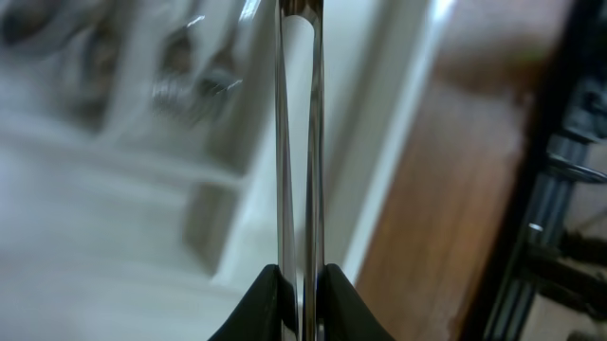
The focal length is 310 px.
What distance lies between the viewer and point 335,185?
29.6cm

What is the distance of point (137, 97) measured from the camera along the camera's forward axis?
24.4cm

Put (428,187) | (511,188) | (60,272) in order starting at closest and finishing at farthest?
(60,272)
(428,187)
(511,188)

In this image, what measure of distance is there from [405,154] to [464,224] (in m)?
0.11

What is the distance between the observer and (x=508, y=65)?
33.1 centimetres

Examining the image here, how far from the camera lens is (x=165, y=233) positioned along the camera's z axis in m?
0.27

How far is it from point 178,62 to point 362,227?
0.672 feet

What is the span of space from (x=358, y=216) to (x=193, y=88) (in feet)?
0.58

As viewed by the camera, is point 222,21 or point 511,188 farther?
point 511,188

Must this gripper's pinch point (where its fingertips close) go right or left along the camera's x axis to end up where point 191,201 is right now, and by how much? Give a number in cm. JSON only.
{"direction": "left", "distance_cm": 9.9}

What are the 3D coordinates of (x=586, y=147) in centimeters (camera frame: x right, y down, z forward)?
(31.5, -2.7, 34.0)

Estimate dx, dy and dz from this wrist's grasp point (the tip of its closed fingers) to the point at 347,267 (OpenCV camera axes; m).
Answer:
(0.038, 0.049, 0.169)

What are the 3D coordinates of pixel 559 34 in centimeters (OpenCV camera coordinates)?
(28.5, -15.3, 34.1)

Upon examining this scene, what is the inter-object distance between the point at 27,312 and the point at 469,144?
44.2cm

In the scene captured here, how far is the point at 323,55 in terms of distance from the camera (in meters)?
0.28

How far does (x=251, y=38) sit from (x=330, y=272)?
23.4cm

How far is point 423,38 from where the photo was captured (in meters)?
0.25

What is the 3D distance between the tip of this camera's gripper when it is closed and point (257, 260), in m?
0.20

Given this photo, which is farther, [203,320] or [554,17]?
[554,17]

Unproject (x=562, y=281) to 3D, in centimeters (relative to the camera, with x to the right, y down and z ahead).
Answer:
(29.5, 12.6, 34.8)

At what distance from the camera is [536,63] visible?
33.9 cm

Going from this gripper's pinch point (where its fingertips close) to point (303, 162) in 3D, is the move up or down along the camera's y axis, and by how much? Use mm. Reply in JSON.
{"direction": "up", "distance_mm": 42}

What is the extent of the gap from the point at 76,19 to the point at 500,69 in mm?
394

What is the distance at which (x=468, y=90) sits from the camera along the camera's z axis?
32.4 cm

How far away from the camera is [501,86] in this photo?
1.091 ft

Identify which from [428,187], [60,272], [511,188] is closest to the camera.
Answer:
[60,272]

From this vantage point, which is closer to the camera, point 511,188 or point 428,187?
point 428,187
